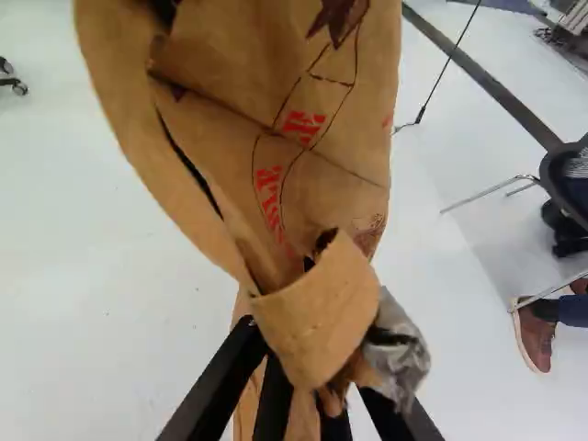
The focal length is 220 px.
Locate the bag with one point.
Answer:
(321,110)

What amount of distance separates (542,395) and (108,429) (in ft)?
5.13

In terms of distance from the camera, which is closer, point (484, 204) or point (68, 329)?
point (68, 329)

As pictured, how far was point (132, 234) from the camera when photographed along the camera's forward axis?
95.3cm

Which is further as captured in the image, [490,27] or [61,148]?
[490,27]

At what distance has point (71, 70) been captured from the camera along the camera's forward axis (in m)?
1.51

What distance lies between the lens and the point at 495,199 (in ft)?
4.24

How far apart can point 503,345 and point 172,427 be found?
1.29 m

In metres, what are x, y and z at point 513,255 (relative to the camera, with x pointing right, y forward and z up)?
(1.094, 1.120, -0.136)

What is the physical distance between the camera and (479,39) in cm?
251.3

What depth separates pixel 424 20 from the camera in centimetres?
259.0

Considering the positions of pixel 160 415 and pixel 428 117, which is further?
pixel 428 117

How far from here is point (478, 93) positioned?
73.66 inches

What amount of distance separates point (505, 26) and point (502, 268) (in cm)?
407.6

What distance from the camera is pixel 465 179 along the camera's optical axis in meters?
1.34

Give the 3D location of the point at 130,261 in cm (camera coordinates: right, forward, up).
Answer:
(-70.9, 89.8, -13.1)

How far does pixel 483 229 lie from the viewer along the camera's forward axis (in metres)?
1.18

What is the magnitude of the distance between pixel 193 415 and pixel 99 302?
105.3 centimetres
